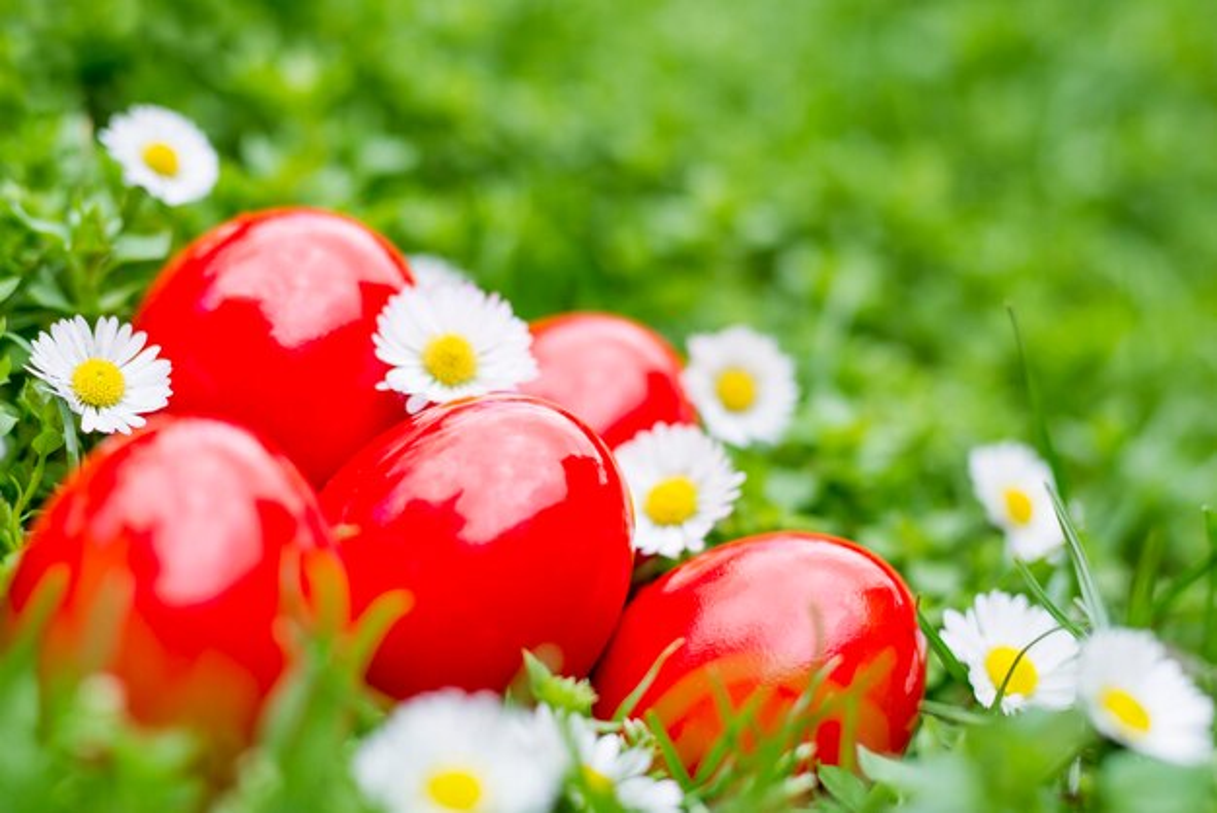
Determine the physical width of the small white daisy located at (452, 345). Use mm.
25

depth from camera for the grass blade located at (1079, 565)
Use mm.
338

Distance from the small white daisy located at (452, 345) to the grass blade located at (1079, 565) in mm?
102

What depth would a depth sensor at the camera report for the glossy red egg located at (772, 644) in mm?
321

